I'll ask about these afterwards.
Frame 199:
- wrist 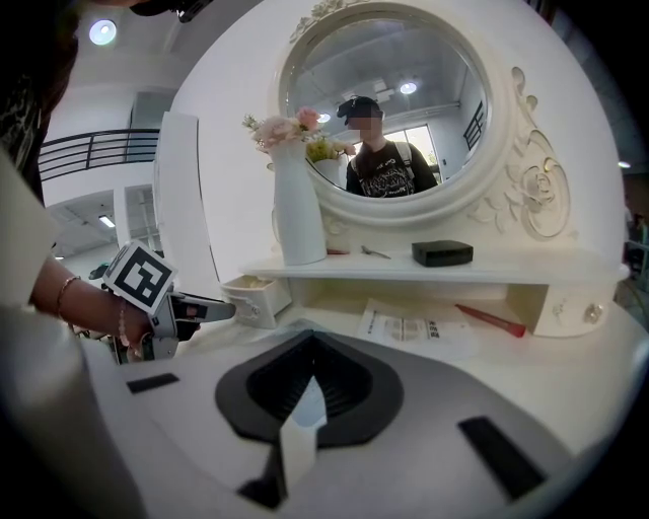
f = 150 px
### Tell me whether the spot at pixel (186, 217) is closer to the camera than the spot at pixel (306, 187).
nope

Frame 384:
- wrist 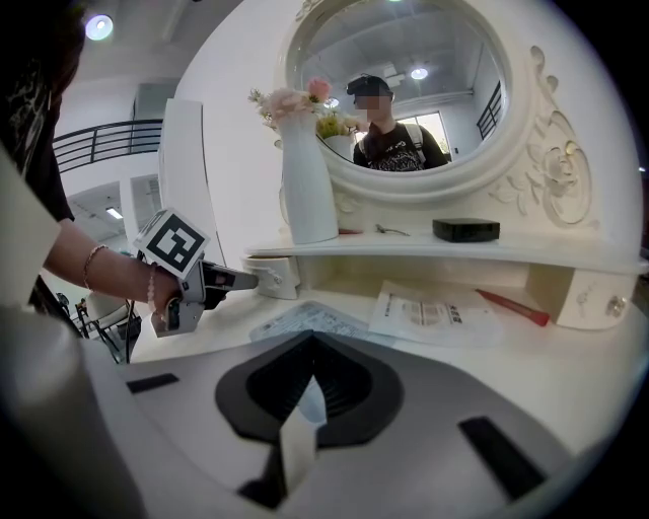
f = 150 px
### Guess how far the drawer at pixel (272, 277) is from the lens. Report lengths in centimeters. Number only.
26.0

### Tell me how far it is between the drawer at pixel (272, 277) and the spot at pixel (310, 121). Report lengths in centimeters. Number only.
28.8

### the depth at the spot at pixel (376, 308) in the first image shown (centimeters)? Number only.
23.8

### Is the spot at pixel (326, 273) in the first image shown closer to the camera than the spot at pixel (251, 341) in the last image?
nope

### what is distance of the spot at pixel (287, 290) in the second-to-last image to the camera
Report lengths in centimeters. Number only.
28.7

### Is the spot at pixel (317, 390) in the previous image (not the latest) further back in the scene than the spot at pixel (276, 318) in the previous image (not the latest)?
nope

